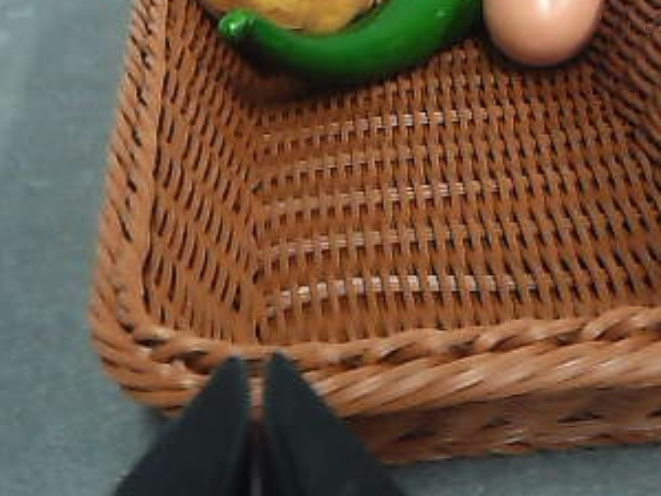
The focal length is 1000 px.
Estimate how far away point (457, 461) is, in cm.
24.9
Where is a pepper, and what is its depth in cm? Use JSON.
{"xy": [406, 16], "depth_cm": 37.7}
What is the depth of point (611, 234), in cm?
30.1
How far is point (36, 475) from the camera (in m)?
0.260
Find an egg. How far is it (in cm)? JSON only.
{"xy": [543, 1], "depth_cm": 35.6}
